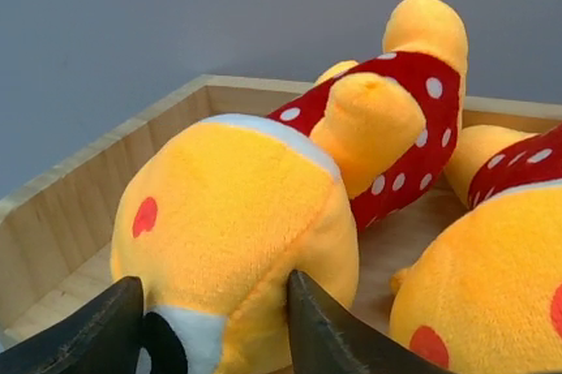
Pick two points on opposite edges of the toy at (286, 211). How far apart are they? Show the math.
True size: about 7.4 cm
Edges: (199, 122), (356, 283)
Size in the image = sqrt((356 - 199)^2 + (283 - 122)^2) = 225 px
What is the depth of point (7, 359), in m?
0.09
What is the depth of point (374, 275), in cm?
23.7
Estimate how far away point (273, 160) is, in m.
0.15
